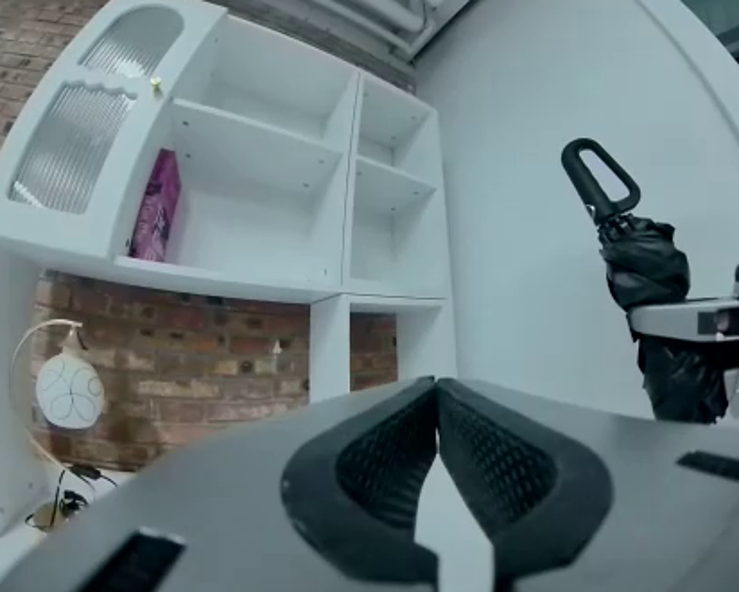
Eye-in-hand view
Question: Report the depth value at pixel [359, 322]. (in centimeters)
Answer: 92.8

Question: What's the additional depth of pixel [377, 87] compared with pixel [605, 435], in centimeters?
Answer: 62.4

Question: As seen in the photo, which lies farther from the camera: pixel [260, 338] or pixel [406, 78]?
Answer: pixel [406, 78]

Question: Can you estimate how far pixel [302, 47] is from pixel [377, 87], in centimeters?
Answer: 25.0

Question: Range to pixel [282, 200], in centimeters?
Answer: 76.4

